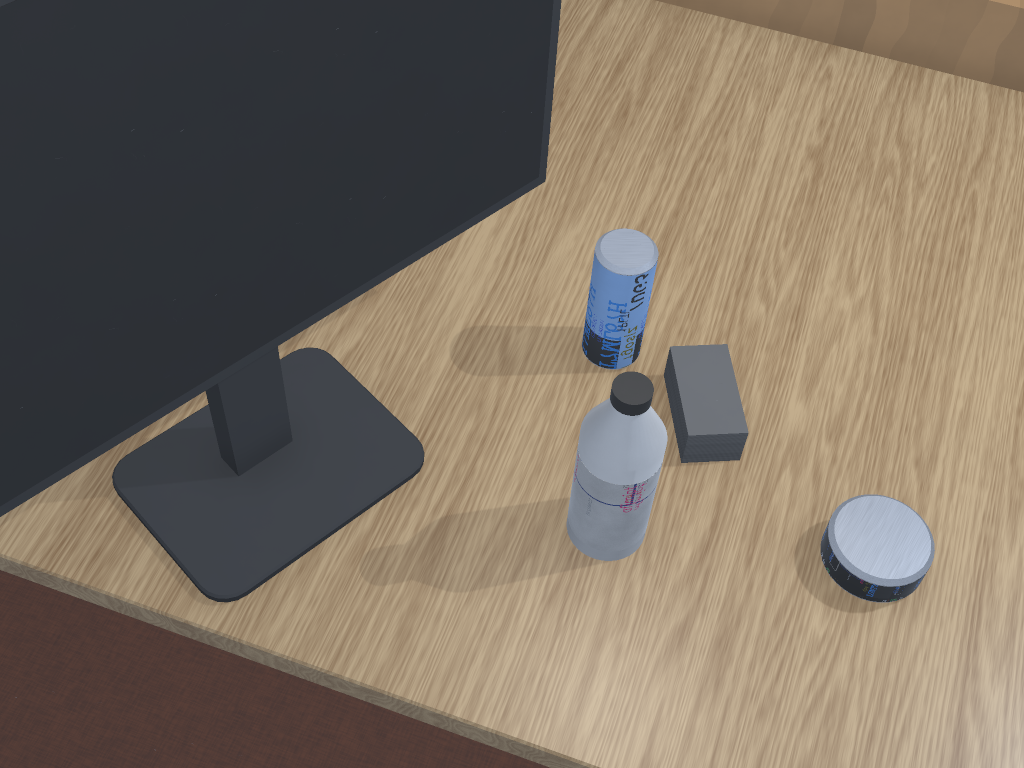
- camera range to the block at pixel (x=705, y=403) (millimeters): 1100
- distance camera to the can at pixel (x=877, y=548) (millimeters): 1027
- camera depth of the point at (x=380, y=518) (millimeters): 1064
